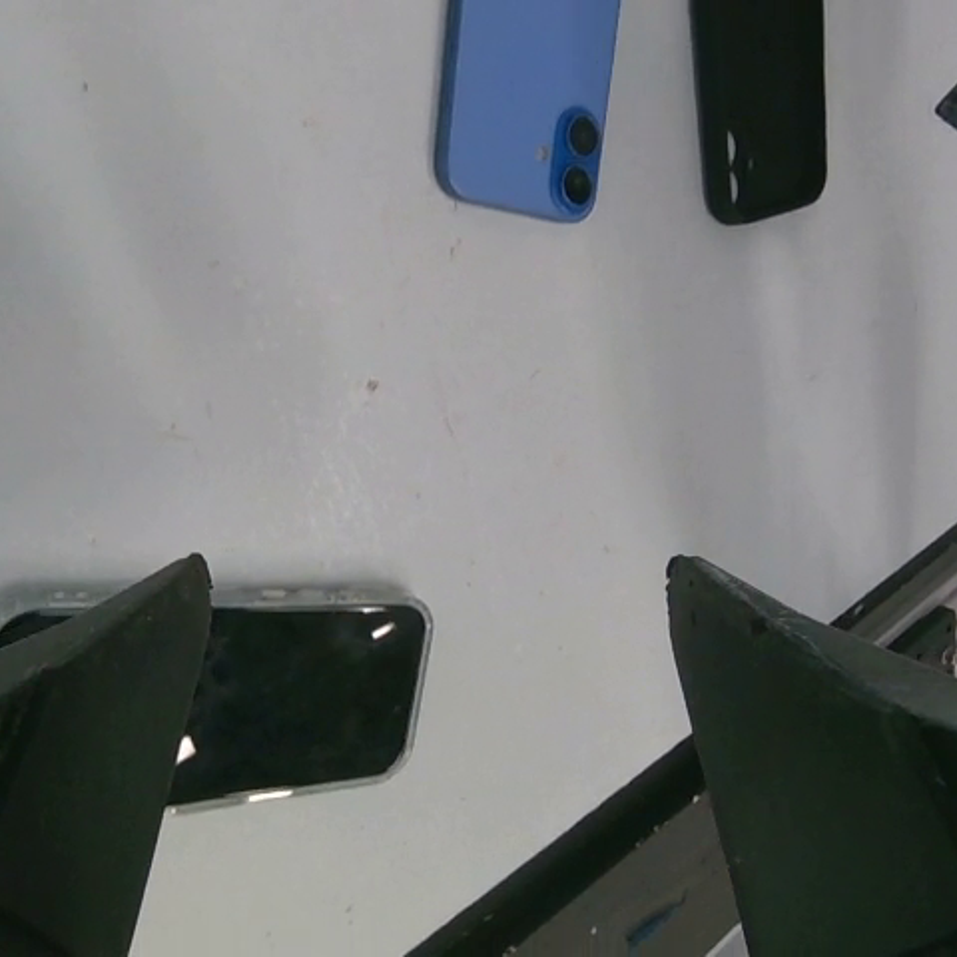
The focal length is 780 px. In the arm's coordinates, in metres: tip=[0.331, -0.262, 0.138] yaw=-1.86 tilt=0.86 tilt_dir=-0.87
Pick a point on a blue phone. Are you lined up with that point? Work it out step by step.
Blue phone: pixel (525, 60)
Where the gripper would land if lowered straight down: (230, 474)
Error right in the image ≈ 0.112 m
Error up in the image ≈ 0.141 m
Image right, in the arm's axes = (cos(yaw), sin(yaw)) = (cos(-1.86), sin(-1.86)) = (-0.285, -0.958)
Image up, in the arm's axes = (-sin(yaw), cos(yaw)) = (0.958, -0.285)
Move = error right × image right + error up × image up = 0.112 × (-0.285, -0.958) + 0.141 × (0.958, -0.285) = (0.103, -0.147) m
Target = tip + move = (0.331, -0.262) + (0.103, -0.147) = (0.434, -0.409) m
Distance to move = √(0.103² + (-0.147)²) = 0.179 m
Lined up (within 0.02 m)? 0.179 ≥ 0.02, so no
